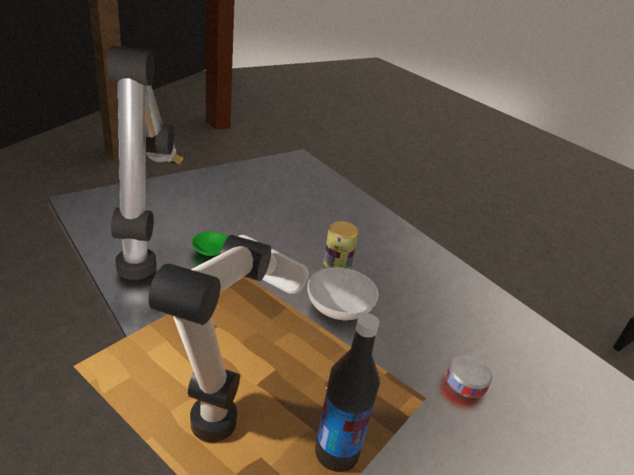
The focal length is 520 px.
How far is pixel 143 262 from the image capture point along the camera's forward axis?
1.181 meters

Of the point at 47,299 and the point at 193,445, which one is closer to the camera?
the point at 193,445

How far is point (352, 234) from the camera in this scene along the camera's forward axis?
1247mm

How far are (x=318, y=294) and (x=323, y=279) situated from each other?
0.131ft

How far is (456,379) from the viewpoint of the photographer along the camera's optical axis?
1.009 meters

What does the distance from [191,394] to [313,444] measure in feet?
0.750

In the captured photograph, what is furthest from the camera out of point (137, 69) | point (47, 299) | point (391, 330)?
point (47, 299)

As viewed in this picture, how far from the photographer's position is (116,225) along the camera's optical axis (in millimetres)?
1110

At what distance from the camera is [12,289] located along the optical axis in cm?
243.7

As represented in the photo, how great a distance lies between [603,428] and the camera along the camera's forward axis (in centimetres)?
99.3

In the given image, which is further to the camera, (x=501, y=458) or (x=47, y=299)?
(x=47, y=299)

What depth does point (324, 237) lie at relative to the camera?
1.424 meters

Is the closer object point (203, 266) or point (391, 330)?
point (203, 266)

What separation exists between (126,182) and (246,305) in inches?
14.44

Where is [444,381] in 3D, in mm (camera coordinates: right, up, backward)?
(257, -289, -1043)

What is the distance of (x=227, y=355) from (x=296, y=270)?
23.9cm

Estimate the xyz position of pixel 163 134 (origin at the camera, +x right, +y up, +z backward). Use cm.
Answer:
(-33.3, 22.5, -112.9)

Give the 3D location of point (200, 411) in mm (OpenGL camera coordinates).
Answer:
(-193, -288, -861)

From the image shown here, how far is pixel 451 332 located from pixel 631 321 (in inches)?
71.63

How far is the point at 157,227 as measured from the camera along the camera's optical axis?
1.363m

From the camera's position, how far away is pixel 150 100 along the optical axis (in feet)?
3.516

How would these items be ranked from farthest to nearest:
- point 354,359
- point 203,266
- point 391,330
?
point 391,330
point 354,359
point 203,266

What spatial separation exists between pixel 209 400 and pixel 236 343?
0.802ft
